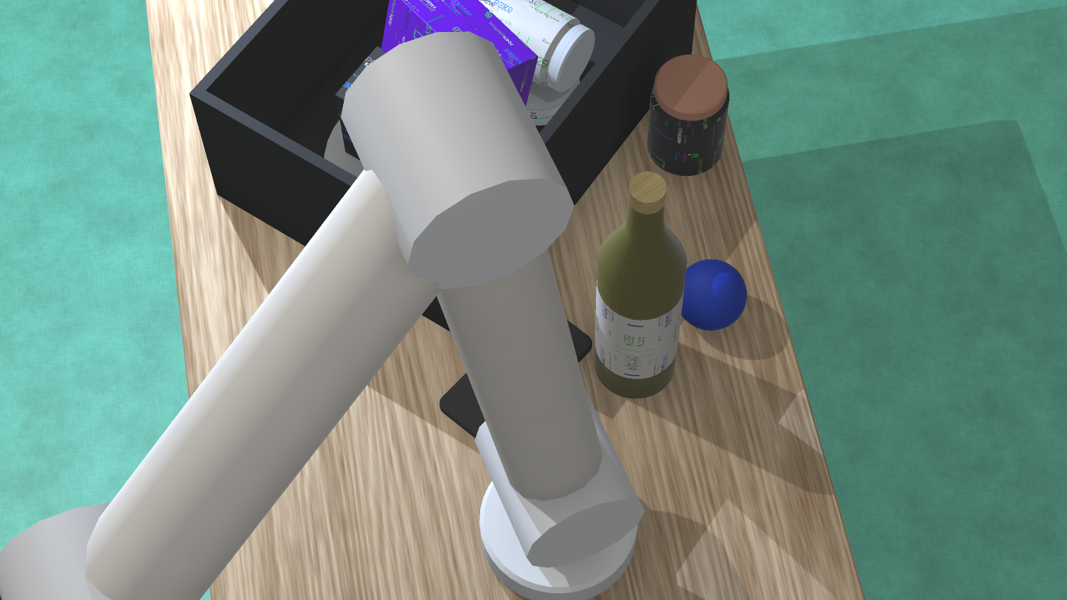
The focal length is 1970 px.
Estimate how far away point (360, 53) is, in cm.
201.6
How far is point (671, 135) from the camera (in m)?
1.882
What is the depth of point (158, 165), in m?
2.827
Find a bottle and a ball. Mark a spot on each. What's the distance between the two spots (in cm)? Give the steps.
Bottle: pixel (639, 296), depth ~ 165.8 cm
Ball: pixel (712, 295), depth ~ 180.3 cm
Difference in the image plane ~ 7.5 cm
Depth difference = 180.3 - 165.8 = 14.5 cm
Distance = sqrt(difference in the image plane**2 + depth difference**2) = sqrt(7.5**2 + 14.5**2) = 16.3 cm
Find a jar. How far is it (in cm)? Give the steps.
Pixel: (687, 115)
Opposite edges: (681, 175), (694, 55)
Span in the image = sqrt((694 - 681)**2 + (175 - 55)**2) = 121 px
Real span ~ 12.2 cm
Distance from the camera = focal length * real span / span in the image = 1970 * 12.2 / 121 = 198.6 cm
